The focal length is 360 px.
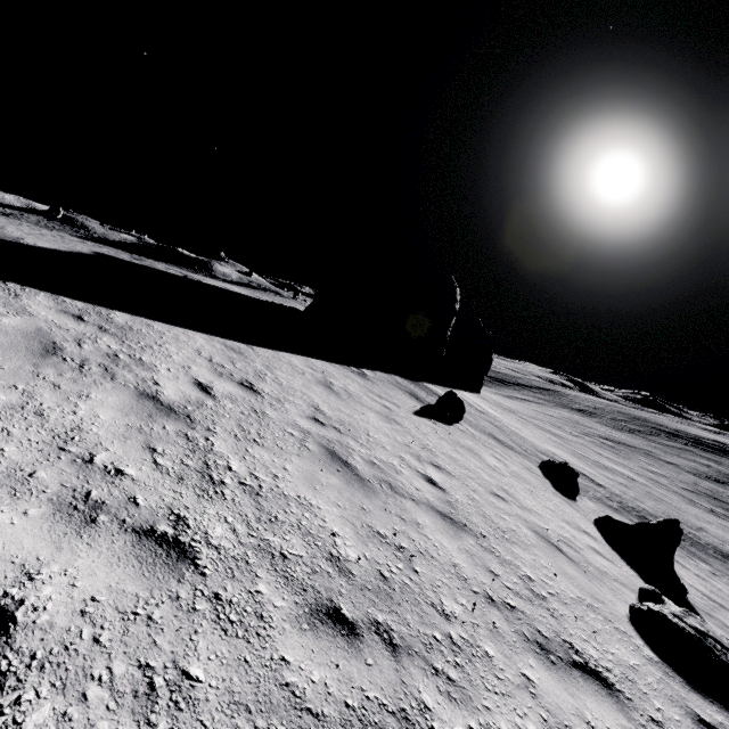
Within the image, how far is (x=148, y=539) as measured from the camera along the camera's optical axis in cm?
260

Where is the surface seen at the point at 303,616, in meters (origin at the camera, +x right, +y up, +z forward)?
(-0.44, -1.81, 2.62)

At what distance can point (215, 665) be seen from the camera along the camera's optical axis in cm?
204

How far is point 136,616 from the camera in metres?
2.08

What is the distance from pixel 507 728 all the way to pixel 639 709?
6.39 ft

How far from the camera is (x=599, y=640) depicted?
4238 millimetres

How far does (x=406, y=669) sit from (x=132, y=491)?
2.49 m

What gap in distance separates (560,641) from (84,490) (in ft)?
15.6

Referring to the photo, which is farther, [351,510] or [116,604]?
[351,510]

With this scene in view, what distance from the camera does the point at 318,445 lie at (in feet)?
18.6

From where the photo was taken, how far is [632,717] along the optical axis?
330 centimetres

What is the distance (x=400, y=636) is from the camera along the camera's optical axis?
2.88 meters

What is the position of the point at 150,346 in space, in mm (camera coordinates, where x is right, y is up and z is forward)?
(-3589, 297, 6125)

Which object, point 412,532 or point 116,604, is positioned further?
point 412,532

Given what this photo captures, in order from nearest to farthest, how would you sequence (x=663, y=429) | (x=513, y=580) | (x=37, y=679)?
(x=37, y=679), (x=513, y=580), (x=663, y=429)

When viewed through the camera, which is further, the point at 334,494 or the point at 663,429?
the point at 663,429

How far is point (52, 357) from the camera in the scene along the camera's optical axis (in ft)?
14.0

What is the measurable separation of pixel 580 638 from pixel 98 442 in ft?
17.8

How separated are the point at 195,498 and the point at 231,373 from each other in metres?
3.95

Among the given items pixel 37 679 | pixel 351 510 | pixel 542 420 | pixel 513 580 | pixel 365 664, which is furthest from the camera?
pixel 542 420

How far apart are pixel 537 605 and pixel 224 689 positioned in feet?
12.5

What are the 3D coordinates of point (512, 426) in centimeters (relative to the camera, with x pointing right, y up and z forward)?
(926, -390, 2288)

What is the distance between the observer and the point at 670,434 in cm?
5238
